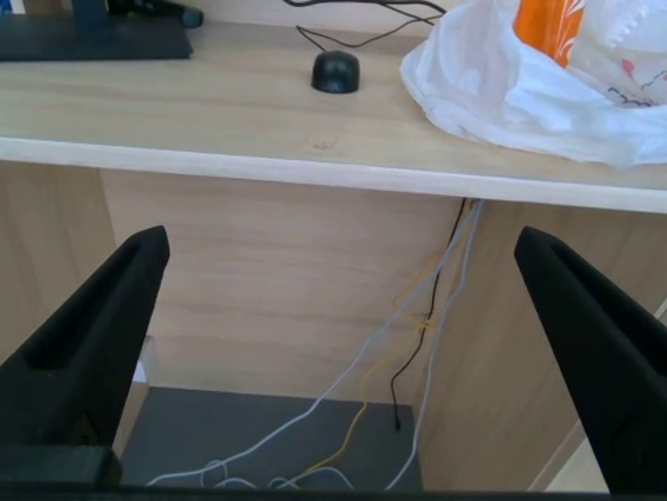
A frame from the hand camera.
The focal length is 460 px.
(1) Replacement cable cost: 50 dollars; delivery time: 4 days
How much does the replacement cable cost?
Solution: The replacement cable costs 50 dollars.
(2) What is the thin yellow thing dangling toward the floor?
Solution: A yellow cable
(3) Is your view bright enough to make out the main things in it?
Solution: Yes, the lighting is good enough to see the main things clearly, though the image is a little soft.
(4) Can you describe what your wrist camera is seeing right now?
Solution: I see a light wood desk with a small black rounded object, a dark stand base and a white plastic bag with things inside on top. Below the desktop, white, yellow and black cables hang down toward a dark grey floor. My two black gripper fingers show at the left and right sides.
(5) Of the bag at pixel (563, 84) and the spot at pixel (266, 309), which is a longer way from the camera? Reply in plain English.
Solution: The spot at pixel (266, 309) lies farther out.
